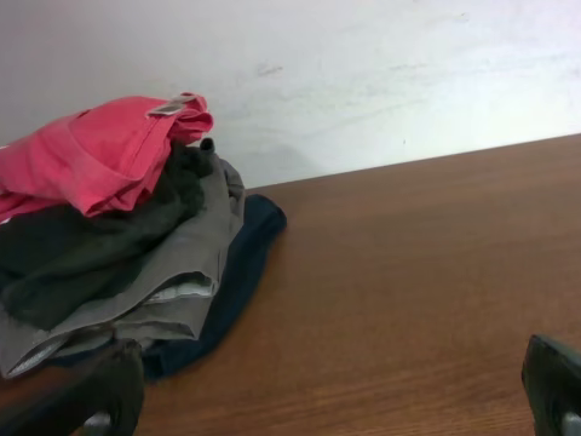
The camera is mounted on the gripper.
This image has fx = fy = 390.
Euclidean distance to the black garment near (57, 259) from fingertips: 28.8 cm
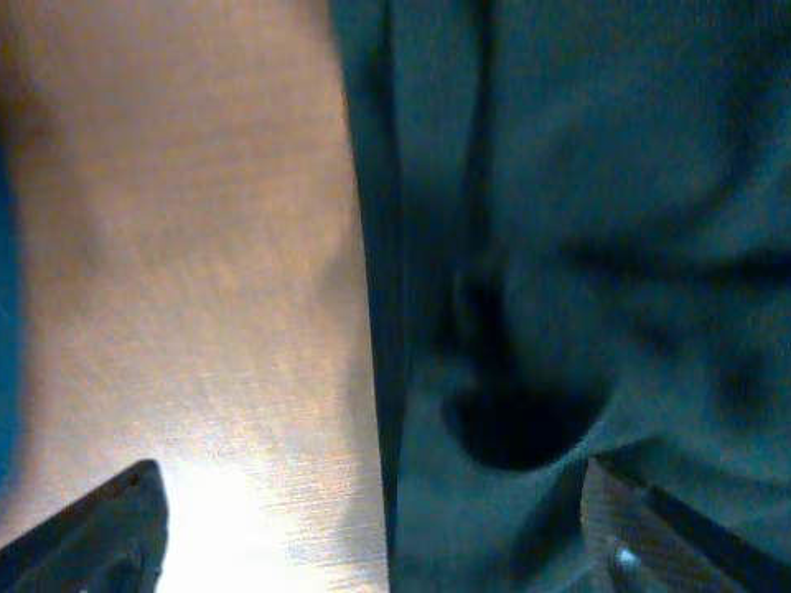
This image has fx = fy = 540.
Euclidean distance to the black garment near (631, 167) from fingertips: 14.4 cm
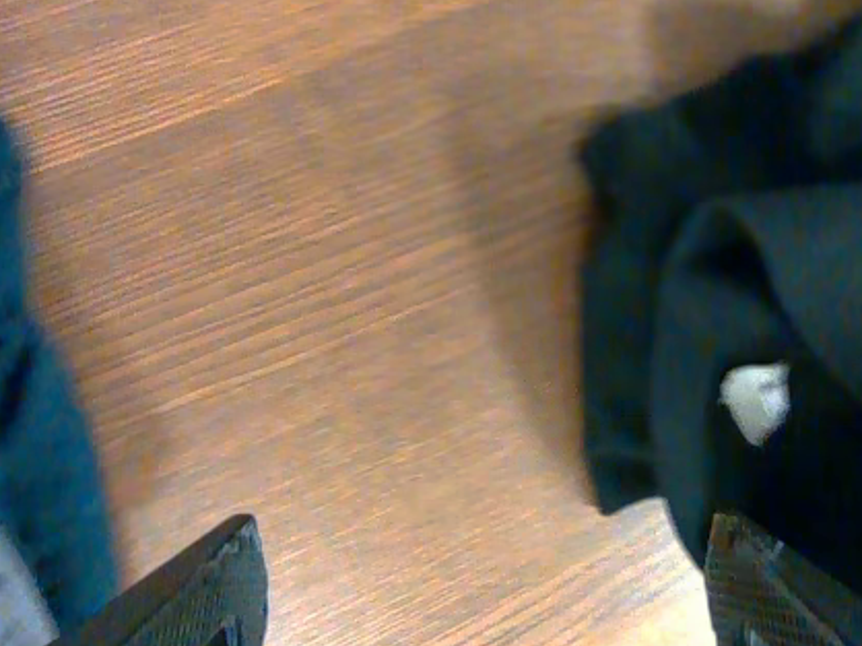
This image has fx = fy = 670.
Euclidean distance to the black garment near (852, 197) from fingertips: 19.7 cm
